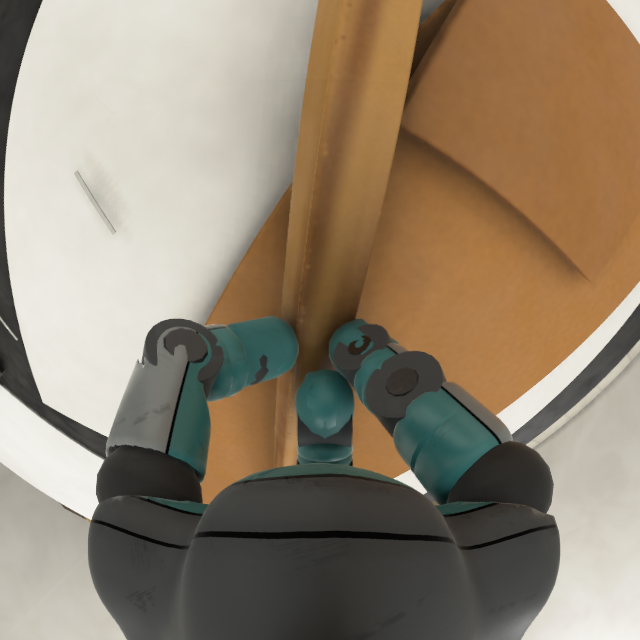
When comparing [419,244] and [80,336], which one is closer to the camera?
[419,244]

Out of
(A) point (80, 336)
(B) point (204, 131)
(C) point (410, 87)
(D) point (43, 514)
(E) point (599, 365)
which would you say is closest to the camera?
(C) point (410, 87)

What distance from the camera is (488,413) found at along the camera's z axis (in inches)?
2.39

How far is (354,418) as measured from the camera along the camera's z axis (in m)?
0.206

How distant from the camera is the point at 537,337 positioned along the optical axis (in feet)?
0.537

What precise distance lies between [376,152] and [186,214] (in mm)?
102

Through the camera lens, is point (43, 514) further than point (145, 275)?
Yes

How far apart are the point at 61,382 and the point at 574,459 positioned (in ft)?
8.002

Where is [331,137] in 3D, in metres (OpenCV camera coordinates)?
(0.003, -0.048, 0.071)

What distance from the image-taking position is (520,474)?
45 mm

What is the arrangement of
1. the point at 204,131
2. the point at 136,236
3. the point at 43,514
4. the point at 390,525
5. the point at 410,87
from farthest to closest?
1. the point at 43,514
2. the point at 136,236
3. the point at 204,131
4. the point at 410,87
5. the point at 390,525

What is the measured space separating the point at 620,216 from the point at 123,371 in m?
0.342

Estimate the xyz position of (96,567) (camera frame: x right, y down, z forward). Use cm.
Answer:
(-3.8, 4.2, 3.0)

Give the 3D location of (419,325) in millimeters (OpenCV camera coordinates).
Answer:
(53, 3, 159)

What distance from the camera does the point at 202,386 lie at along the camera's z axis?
74 millimetres

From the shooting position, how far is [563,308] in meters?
0.150

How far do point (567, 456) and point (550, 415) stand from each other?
205.5 cm

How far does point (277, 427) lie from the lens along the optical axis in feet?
0.548

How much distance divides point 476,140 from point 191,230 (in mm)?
136

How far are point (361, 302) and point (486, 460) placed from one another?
0.351 feet

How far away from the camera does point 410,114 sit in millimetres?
86

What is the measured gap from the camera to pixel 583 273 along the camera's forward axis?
0.119 meters
